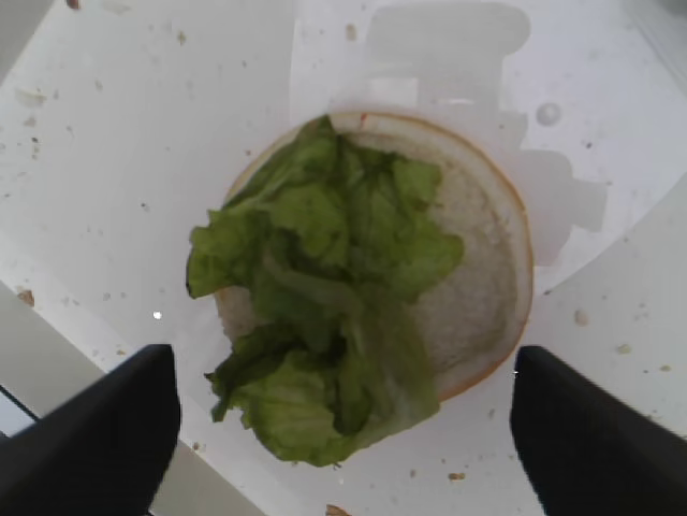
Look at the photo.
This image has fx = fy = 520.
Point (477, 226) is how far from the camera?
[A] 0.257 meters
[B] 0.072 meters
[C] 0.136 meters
[C] 0.136 meters
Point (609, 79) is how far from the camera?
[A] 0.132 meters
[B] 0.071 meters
[A] 0.132 meters
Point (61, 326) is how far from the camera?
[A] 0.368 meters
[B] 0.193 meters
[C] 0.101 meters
[B] 0.193 meters
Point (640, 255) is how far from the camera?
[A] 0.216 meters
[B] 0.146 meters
[B] 0.146 meters
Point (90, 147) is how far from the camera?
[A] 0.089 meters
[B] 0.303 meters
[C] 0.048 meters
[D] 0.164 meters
[D] 0.164 meters
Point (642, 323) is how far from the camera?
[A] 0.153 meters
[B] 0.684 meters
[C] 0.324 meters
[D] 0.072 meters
[A] 0.153 meters
